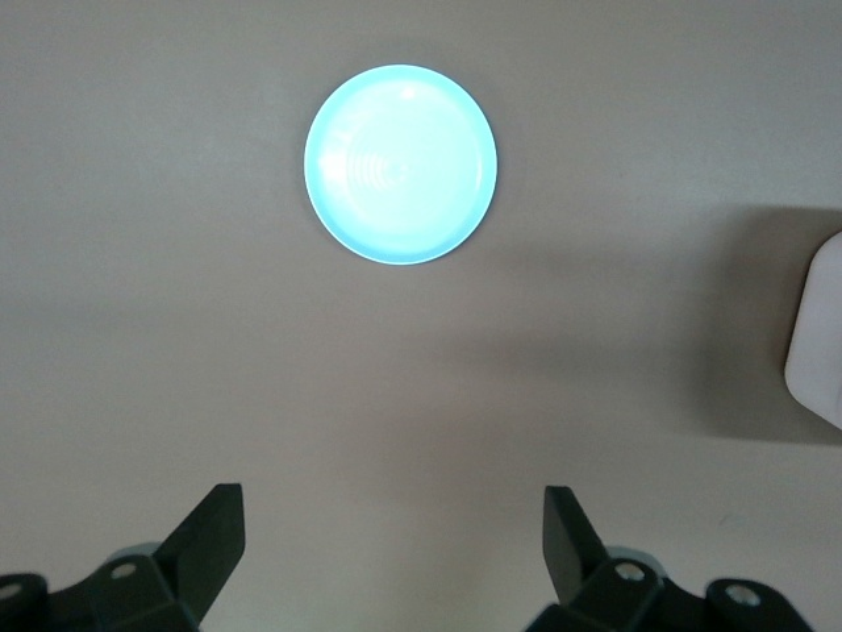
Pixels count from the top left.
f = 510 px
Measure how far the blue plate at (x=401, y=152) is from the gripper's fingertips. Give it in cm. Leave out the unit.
40.3
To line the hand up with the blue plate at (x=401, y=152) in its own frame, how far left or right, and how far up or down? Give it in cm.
left 1.3 / up 19.7
